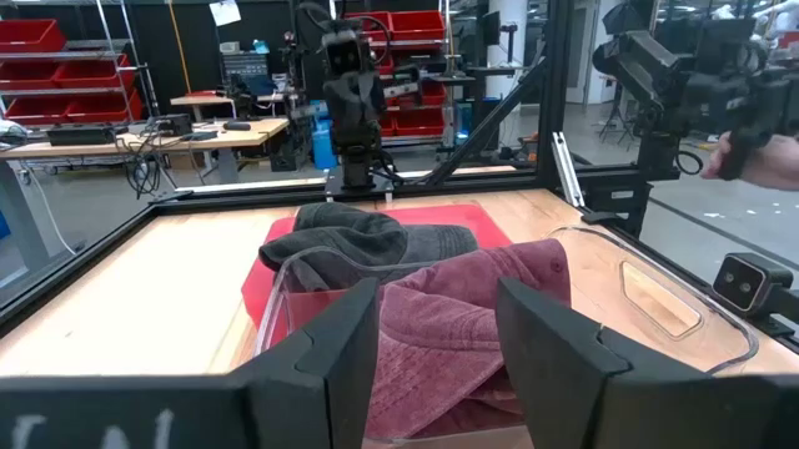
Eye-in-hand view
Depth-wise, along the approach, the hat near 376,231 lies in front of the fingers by twenty-eight centimetres.
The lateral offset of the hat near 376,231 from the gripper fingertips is four centimetres left.
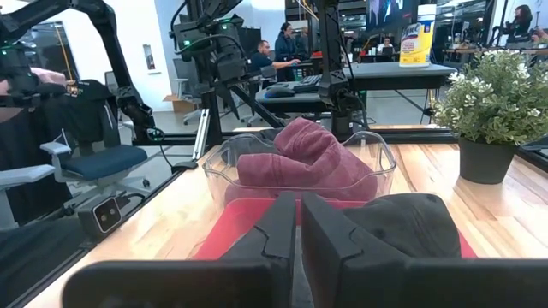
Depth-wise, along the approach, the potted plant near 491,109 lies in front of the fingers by thirty-one centimetres.
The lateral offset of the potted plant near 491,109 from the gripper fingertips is thirty-one centimetres right.
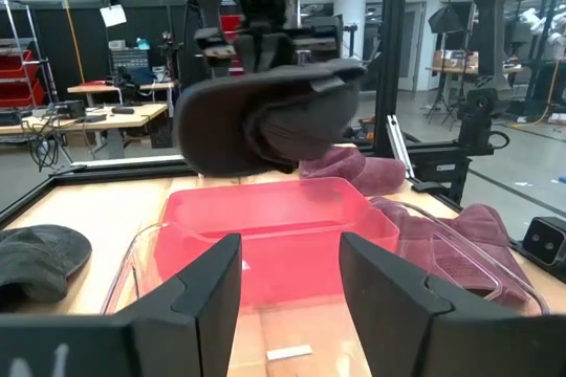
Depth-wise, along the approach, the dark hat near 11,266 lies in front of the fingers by eighteen centimetres.
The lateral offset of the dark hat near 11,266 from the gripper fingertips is twenty-five centimetres left.
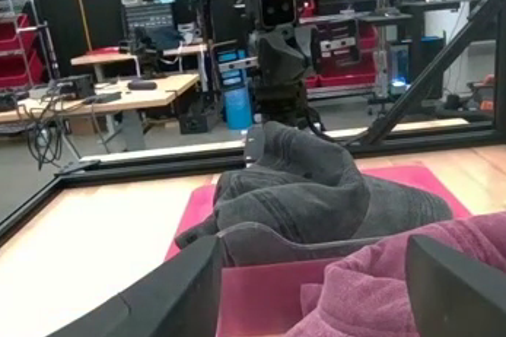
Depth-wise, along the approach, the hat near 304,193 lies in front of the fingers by twenty-five centimetres.
